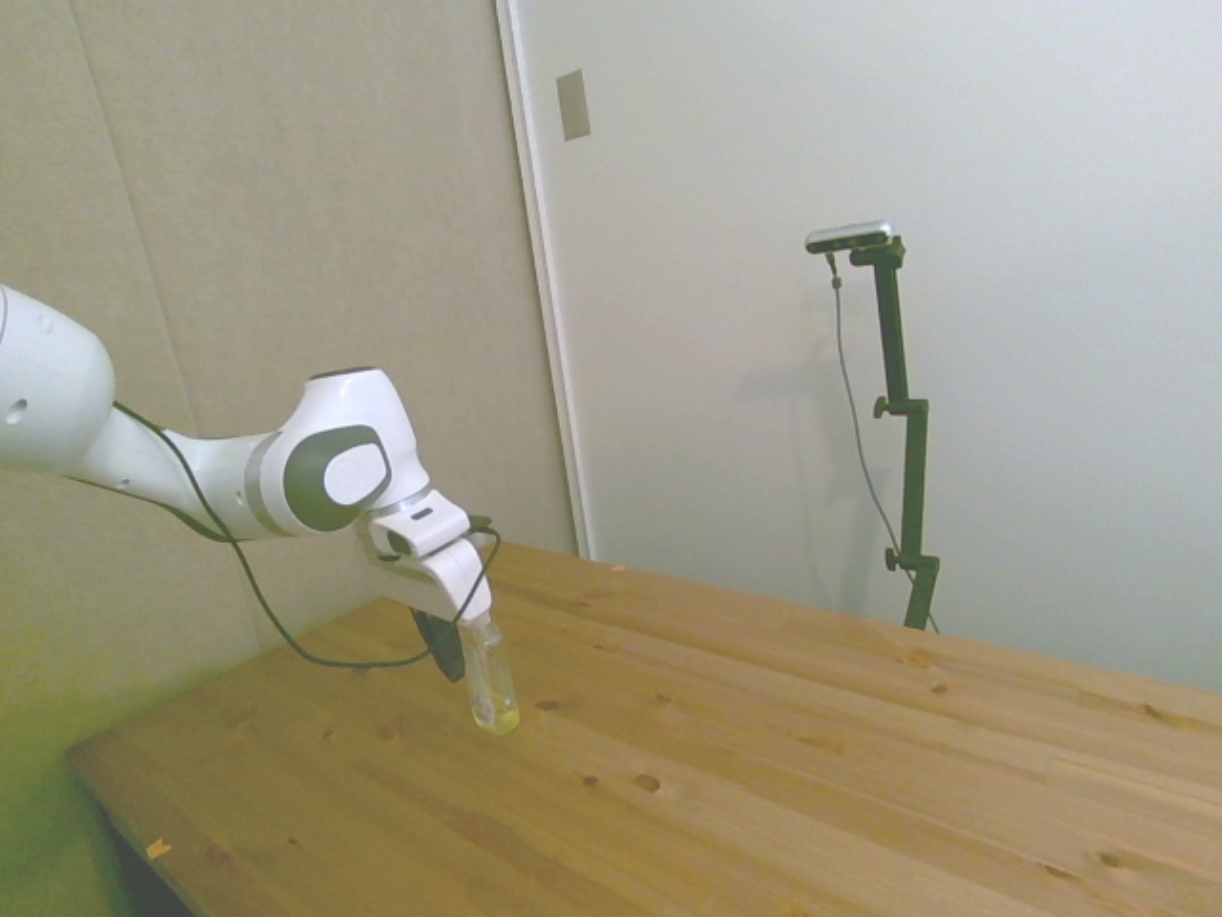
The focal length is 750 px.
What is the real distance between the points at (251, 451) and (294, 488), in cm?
6.6
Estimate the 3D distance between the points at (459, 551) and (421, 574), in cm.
6.0
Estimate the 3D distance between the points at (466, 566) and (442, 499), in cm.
7.7
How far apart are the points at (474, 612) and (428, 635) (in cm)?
11.9
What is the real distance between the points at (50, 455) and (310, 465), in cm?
18.1
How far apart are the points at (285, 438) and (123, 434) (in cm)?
11.8
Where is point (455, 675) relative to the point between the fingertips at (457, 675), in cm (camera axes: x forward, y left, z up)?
-1.2, 0.0, 0.4
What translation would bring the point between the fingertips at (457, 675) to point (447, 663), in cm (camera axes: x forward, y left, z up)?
-2.3, 0.5, 1.9
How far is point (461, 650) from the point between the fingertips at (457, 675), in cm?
3.4
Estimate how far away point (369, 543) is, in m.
0.731
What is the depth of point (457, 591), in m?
0.701
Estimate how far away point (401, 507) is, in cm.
71.9
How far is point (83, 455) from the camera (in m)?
0.495
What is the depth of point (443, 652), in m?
0.792
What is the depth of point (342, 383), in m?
0.680
